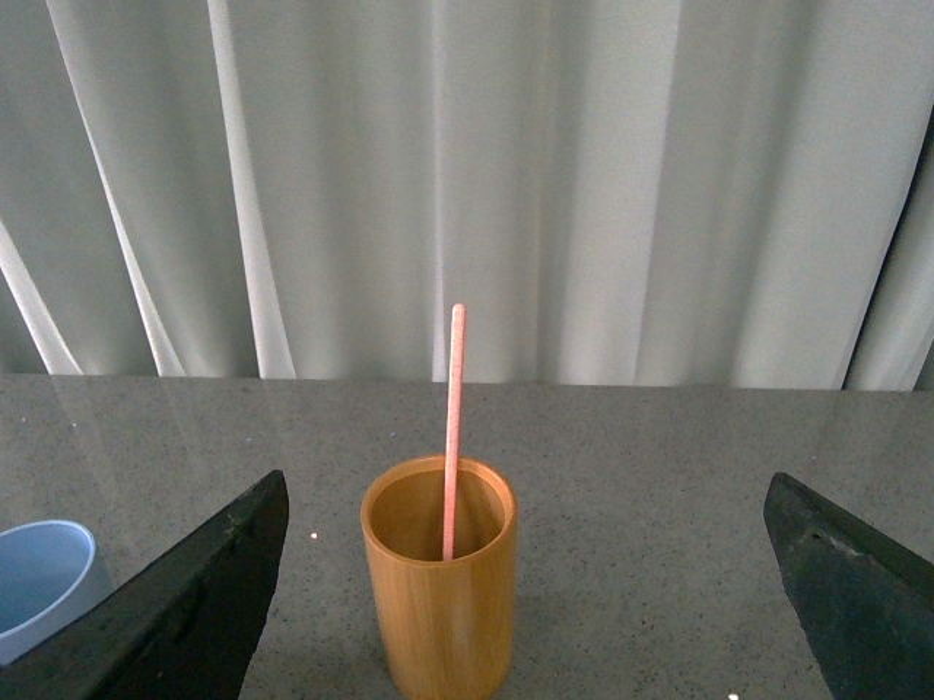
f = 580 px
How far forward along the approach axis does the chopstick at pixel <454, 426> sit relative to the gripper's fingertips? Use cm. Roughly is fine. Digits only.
19
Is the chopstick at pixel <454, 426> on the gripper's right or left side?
left
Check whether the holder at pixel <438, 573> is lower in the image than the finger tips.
yes
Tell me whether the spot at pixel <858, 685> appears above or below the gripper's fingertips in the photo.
below
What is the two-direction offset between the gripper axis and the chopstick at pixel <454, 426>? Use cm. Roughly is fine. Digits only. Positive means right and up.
[-2, -13]
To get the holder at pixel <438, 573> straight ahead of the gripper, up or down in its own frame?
down
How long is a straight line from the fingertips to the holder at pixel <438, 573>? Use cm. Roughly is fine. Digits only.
20
